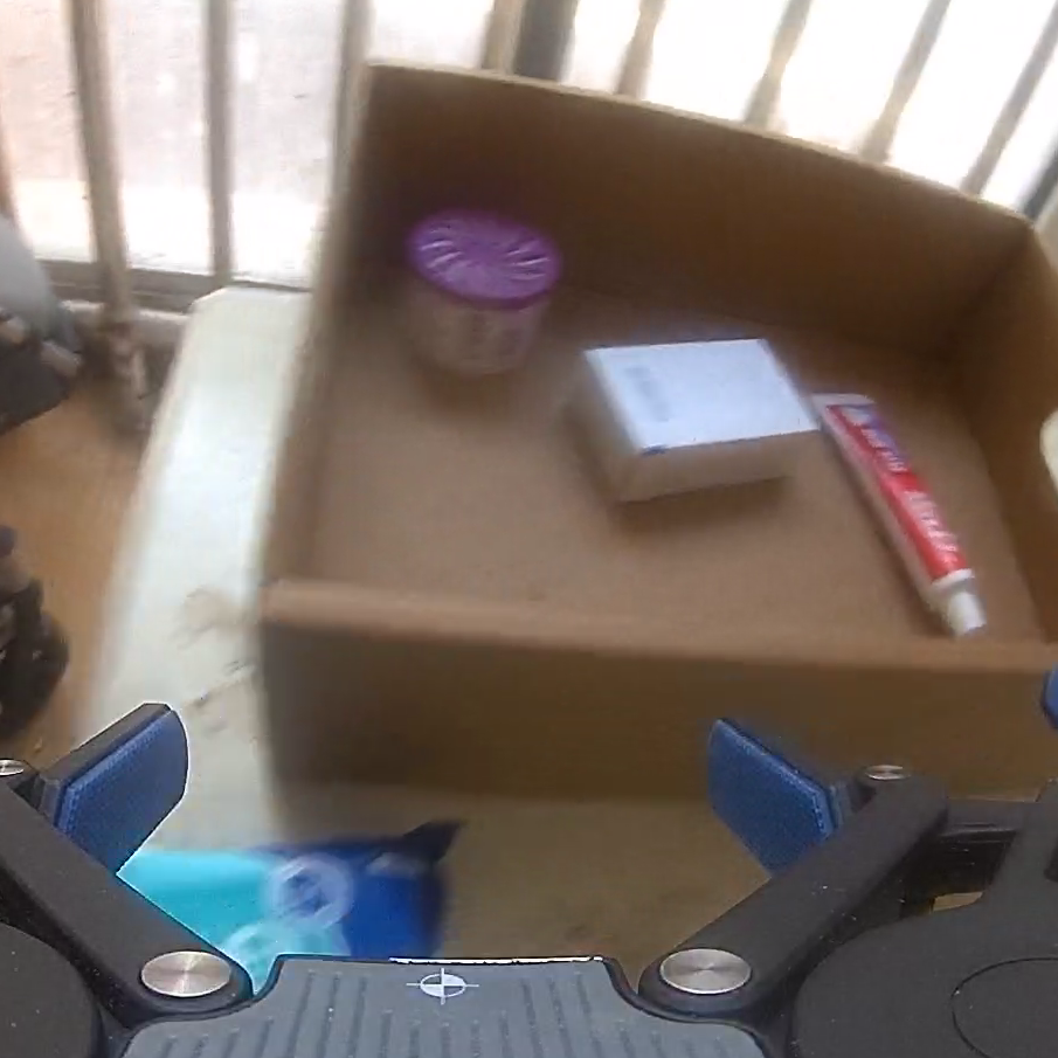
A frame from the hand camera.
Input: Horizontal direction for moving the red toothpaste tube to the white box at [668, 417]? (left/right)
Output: left
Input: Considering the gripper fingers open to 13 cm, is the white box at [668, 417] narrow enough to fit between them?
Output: yes
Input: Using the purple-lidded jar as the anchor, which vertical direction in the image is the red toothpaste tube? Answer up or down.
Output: down
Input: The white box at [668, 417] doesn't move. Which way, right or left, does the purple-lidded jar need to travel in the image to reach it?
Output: right
